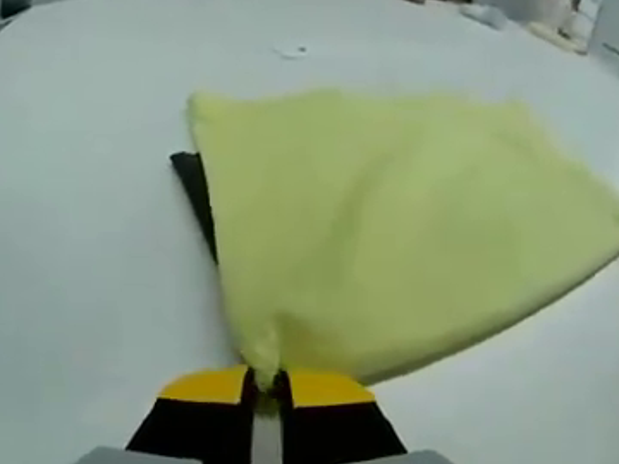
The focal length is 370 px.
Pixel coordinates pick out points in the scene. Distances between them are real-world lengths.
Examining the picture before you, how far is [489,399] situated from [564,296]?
0.094 meters

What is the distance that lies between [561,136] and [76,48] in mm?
600

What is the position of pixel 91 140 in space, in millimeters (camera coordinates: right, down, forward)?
(-153, -64, 219)

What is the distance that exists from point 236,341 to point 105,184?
13.0 cm

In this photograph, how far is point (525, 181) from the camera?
23.6 centimetres

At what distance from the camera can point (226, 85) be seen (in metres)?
0.296

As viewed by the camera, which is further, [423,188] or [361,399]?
[423,188]

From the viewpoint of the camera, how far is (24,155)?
19.8 centimetres

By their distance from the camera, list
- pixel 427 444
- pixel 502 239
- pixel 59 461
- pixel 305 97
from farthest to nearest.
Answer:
pixel 305 97 > pixel 502 239 > pixel 427 444 > pixel 59 461

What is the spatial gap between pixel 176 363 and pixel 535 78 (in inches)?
26.15

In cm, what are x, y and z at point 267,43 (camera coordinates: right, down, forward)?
(-4.6, -22.1, 38.9)

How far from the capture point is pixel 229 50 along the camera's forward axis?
36.0cm

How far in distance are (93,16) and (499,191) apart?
25.51 inches

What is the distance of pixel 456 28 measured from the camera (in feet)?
2.164

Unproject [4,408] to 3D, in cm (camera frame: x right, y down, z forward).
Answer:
(-11.9, 7.5, 9.5)

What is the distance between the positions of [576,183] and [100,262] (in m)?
0.348

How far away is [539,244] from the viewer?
0.193 meters

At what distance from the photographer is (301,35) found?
0.429 metres

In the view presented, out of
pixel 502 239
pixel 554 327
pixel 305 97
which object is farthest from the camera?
pixel 305 97

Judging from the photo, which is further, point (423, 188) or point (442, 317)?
point (423, 188)

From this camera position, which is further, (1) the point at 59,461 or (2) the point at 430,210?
(2) the point at 430,210

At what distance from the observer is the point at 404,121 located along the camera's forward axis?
0.875 feet

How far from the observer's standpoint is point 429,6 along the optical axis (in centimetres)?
83.9
